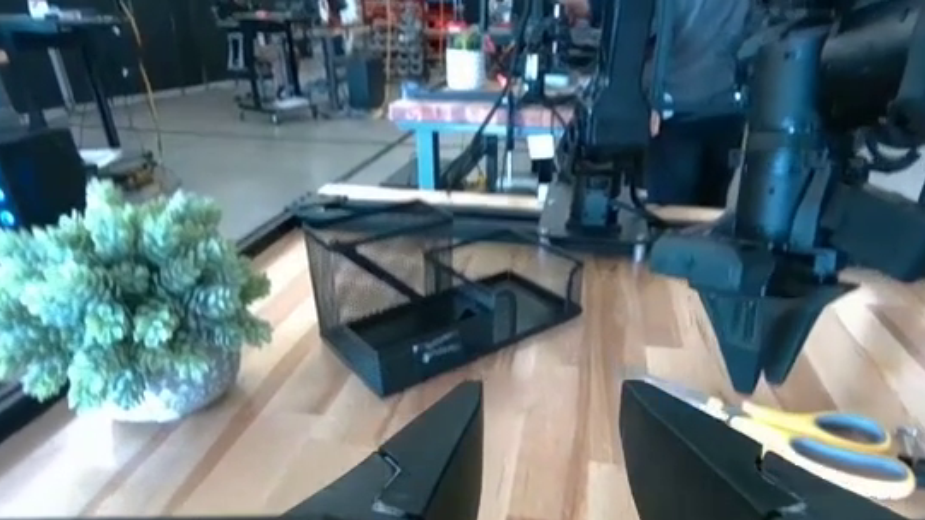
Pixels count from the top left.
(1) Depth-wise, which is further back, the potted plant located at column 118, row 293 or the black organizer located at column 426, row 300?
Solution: black organizer
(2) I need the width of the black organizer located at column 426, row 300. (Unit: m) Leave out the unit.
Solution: 0.124
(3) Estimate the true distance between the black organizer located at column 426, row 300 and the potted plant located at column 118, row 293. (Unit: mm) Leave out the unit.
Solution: 220
